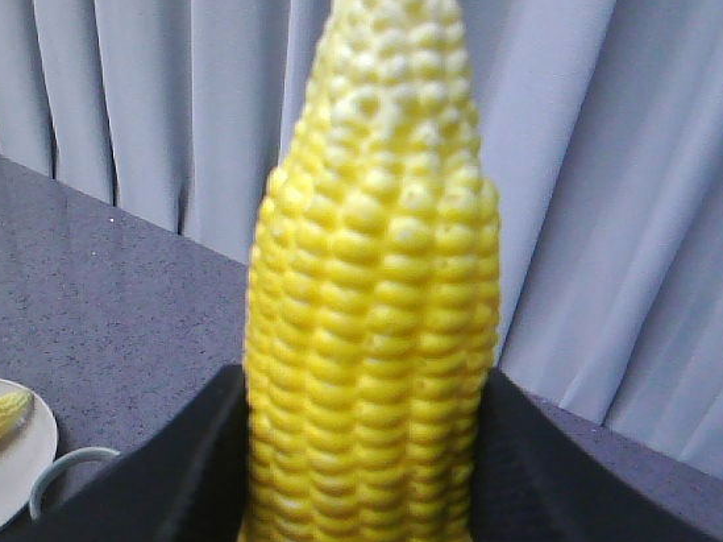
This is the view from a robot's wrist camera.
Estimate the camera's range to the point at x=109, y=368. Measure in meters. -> 0.701
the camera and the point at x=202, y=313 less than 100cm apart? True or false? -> true
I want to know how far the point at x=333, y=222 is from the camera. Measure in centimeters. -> 9.1
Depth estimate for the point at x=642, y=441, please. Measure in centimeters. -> 70.6
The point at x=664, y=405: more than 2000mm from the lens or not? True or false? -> false
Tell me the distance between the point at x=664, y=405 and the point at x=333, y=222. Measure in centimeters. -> 69.0
